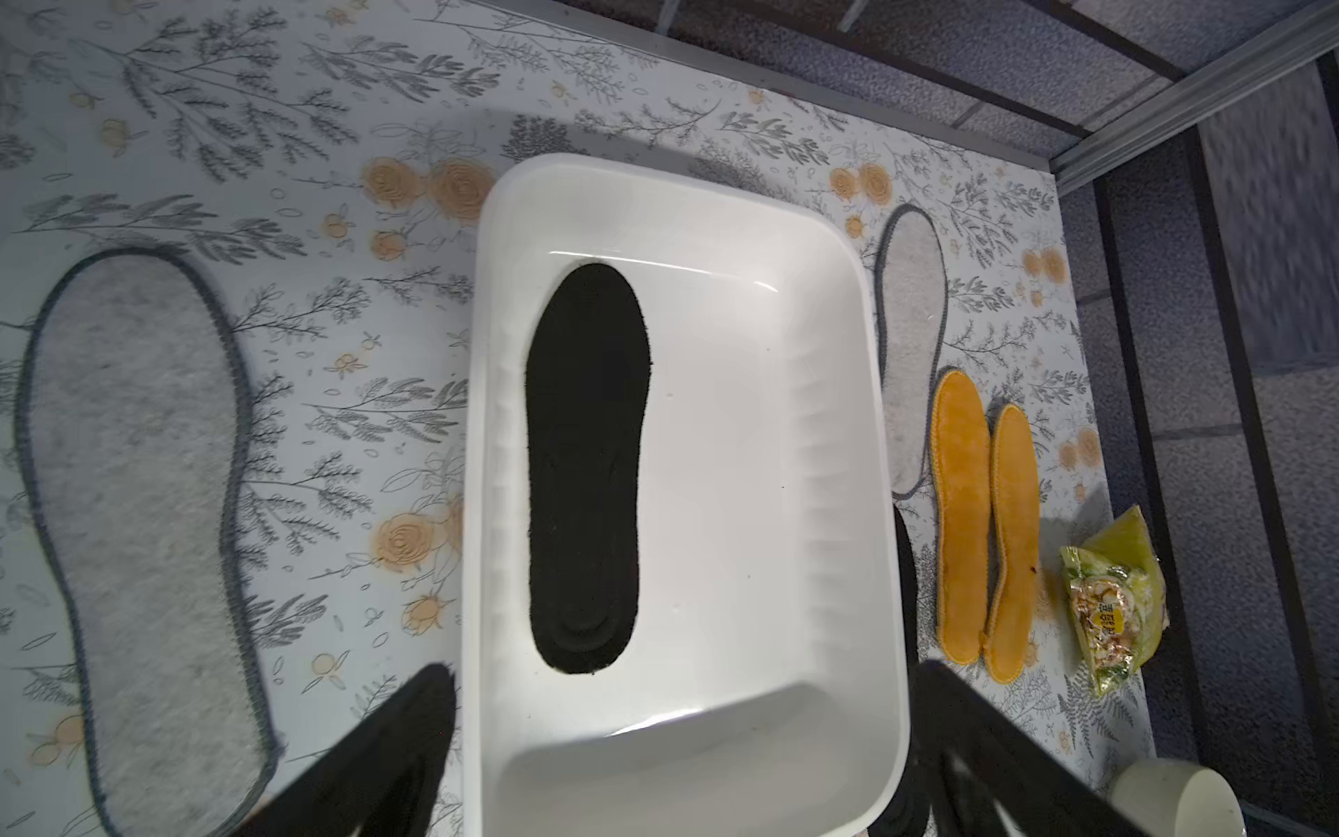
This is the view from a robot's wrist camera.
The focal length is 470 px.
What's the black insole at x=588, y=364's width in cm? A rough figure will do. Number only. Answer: 6
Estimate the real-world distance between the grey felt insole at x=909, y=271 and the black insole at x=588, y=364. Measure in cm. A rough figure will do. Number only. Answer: 32
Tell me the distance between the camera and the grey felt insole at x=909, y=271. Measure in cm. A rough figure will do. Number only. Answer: 43
